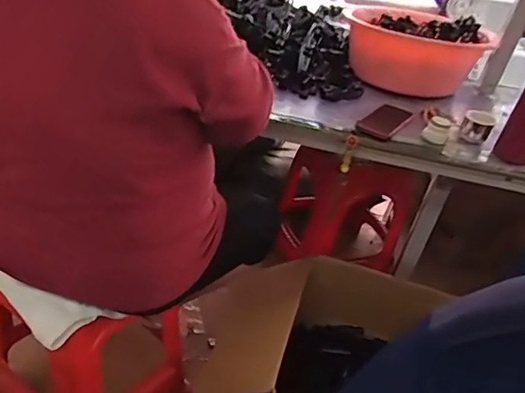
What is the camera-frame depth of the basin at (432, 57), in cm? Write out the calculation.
Opposite edges: (350, 21), (496, 45)
Actual size across the view ≈ 34.0 cm
Apparent size = √((496 - 350)² + (45 - 21)²) = 148 px
Focal length ≈ 500 px
Depth = focal length · actual size / apparent size = 500 · 34.0 / 148 = 114.9 cm
